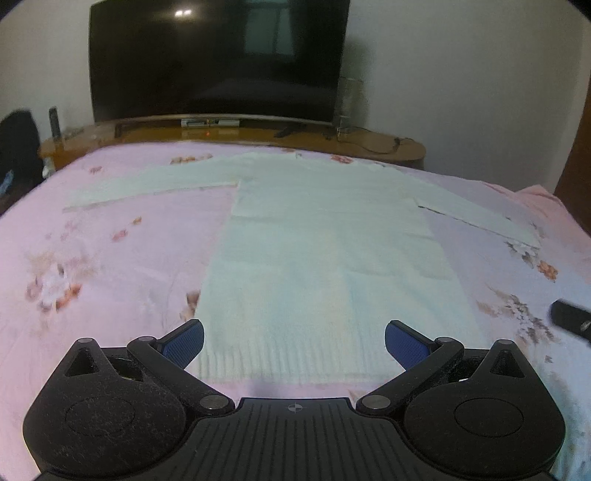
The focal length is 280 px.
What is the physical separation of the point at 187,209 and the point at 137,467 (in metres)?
0.458

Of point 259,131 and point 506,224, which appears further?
point 259,131

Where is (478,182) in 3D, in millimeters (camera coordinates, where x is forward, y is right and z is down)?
(774, 624, -249)

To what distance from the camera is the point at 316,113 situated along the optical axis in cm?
105.0

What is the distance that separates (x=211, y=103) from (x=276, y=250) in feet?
3.126

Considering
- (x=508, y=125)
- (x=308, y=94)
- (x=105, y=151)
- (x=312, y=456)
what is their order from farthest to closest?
(x=508, y=125) → (x=308, y=94) → (x=105, y=151) → (x=312, y=456)

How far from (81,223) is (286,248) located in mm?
375

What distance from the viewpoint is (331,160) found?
0.685 m

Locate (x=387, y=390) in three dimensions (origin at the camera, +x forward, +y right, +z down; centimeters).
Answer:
(6.7, 2.5, 3.7)

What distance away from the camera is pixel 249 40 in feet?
2.764

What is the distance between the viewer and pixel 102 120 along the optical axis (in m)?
1.014

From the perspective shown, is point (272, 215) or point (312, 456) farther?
point (272, 215)

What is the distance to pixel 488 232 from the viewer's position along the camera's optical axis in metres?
0.528

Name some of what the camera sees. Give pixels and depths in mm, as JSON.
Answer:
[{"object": "wooden cabinet", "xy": [369, 144], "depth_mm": 1123}, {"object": "large dark television", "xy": [218, 59], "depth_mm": 891}, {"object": "pale mint knitted sweater", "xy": [325, 251], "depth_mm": 405}, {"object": "pink floral bedsheet", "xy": [110, 266], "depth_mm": 330}]

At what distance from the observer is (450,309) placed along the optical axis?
344 mm

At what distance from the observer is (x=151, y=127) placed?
1.112 m

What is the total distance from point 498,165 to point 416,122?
2.059 ft

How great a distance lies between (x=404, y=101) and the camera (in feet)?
3.859
